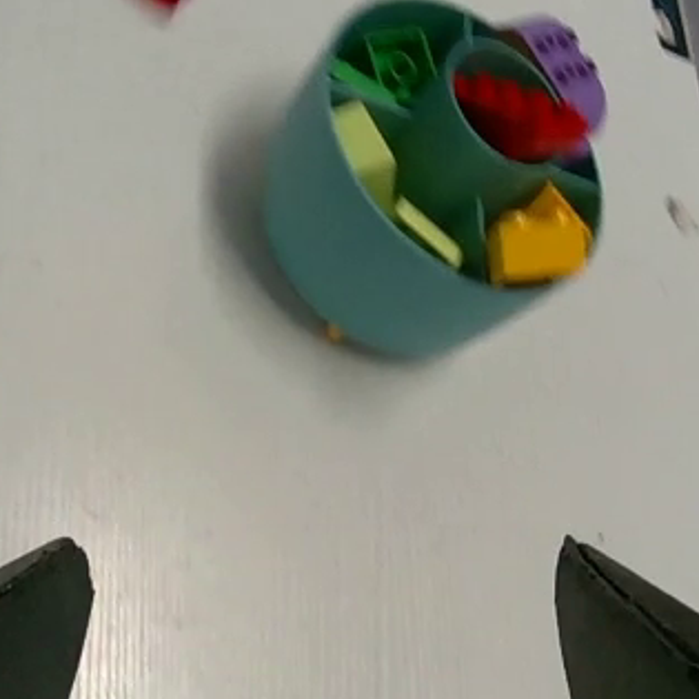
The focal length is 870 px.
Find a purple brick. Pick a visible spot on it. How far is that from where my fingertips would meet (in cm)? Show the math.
Where the fingertips would meet: at (321, 562), depth ~ 14.9 cm
Purple brick: at (538, 36), depth ~ 38.1 cm
Forward = object depth - fingertip depth = 38.1 - 14.9 = 23.2 cm
Right of the fingertips ~ 8.6 cm
Down from the fingertips ~ -20.6 cm
Distance = sqrt(forward**2 + right**2 + down**2) = sqrt(23.2**2 + 8.6**2 + (-20.6)**2) = 32.2 cm
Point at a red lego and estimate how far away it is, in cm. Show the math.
Pixel: (522, 120)
Edge pixels: (461, 104), (582, 140)
Apparent size = sqrt((582 - 461)**2 + (140 - 104)**2) = 126 px
Real size ~ 5.2 cm
Distance from the camera = focal length * real size / apparent size = 870 * 5.2 / 126 = 35.9 cm
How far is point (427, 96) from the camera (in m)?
0.357
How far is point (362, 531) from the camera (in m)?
0.405
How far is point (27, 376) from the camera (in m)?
0.349
